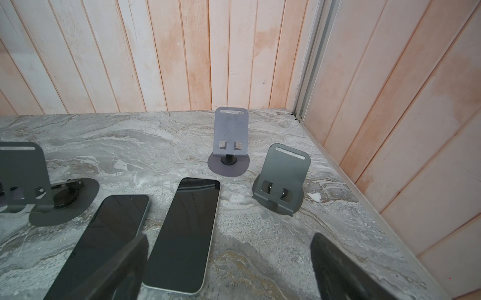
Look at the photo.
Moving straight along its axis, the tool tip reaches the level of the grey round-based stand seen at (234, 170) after 0.209 m.
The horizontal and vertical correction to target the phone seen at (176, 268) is 0.059 m left and 0.118 m down.
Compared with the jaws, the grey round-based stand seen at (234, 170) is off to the right.
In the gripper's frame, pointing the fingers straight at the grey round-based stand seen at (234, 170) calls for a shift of 0.014 m right and 0.097 m down.
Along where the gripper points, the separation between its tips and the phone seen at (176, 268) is 0.054 m.
